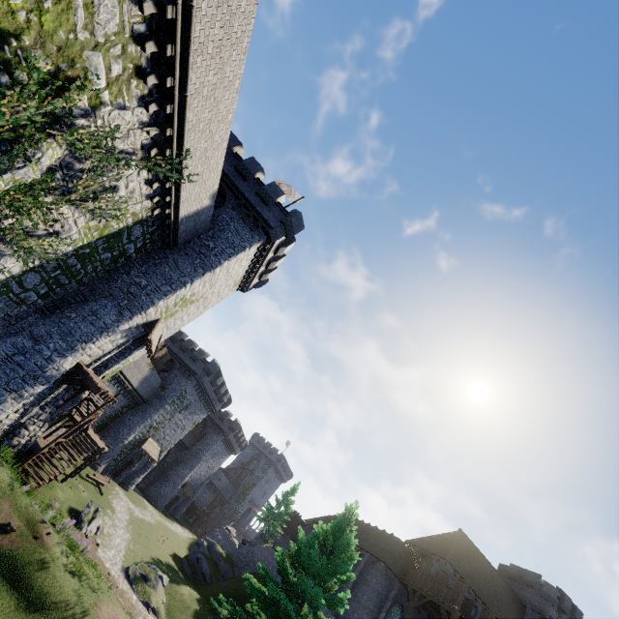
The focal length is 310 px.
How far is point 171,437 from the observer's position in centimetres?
4300

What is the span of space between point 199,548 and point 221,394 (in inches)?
732

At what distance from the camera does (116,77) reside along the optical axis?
932 centimetres

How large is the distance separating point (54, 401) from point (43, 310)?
7.27m

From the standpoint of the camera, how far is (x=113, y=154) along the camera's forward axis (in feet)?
35.9

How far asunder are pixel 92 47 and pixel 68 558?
20.5 meters

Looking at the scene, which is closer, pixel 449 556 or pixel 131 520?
pixel 131 520

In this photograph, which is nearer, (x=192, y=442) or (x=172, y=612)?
(x=172, y=612)

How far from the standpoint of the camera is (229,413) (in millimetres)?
57344

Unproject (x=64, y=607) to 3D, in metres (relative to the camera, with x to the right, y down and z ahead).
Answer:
(-9.91, 12.06, 12.51)

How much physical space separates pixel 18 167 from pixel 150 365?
27141mm

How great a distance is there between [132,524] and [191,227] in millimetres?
31370

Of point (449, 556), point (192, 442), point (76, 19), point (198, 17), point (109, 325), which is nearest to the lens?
point (76, 19)

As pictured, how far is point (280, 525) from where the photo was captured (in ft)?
157

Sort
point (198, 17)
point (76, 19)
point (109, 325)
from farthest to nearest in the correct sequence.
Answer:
point (109, 325)
point (198, 17)
point (76, 19)

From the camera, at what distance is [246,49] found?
1113cm

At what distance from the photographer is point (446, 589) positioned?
83.5 ft

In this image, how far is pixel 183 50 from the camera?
9602mm

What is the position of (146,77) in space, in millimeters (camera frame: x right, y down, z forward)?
(-5134, -7297, 9750)

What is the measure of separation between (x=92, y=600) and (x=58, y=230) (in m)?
16.4

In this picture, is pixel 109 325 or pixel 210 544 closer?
pixel 109 325

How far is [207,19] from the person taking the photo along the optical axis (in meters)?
9.27

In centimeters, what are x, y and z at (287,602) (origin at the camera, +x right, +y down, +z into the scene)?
(-93, 1245, 1317)
